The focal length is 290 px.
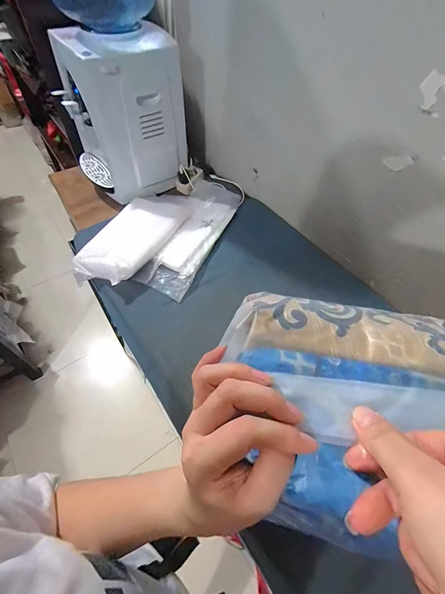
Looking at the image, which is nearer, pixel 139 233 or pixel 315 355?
pixel 315 355

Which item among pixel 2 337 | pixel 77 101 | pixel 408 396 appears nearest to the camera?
pixel 408 396

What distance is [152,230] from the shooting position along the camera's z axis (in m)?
0.880

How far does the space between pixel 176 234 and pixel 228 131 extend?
0.527 m

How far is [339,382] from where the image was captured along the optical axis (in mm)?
209

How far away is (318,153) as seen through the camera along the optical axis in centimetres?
86.4

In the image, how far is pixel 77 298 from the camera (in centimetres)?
195.0

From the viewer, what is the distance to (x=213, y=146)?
3.866 ft

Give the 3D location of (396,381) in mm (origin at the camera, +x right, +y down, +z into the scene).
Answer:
(125, 61, 210)

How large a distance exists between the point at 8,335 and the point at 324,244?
4.363 feet

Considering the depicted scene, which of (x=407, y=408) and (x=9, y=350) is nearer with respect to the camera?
(x=407, y=408)

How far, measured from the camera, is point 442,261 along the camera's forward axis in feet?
2.062

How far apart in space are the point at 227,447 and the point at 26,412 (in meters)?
1.579

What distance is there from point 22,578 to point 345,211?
0.832m

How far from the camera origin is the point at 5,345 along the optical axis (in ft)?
4.165

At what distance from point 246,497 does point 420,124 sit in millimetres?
662

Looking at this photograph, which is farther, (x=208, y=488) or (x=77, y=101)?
(x=77, y=101)

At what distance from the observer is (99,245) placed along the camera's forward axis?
34.30 inches

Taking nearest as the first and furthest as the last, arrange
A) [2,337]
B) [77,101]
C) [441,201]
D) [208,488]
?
[208,488]
[441,201]
[77,101]
[2,337]

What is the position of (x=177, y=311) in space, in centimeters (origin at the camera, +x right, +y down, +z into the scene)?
(-11.9, 3.8, 76.5)

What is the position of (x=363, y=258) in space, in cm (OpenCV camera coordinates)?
(37.1, -10.3, 76.8)

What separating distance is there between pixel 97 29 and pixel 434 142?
2.864ft

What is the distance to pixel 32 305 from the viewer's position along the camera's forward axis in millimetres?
1802
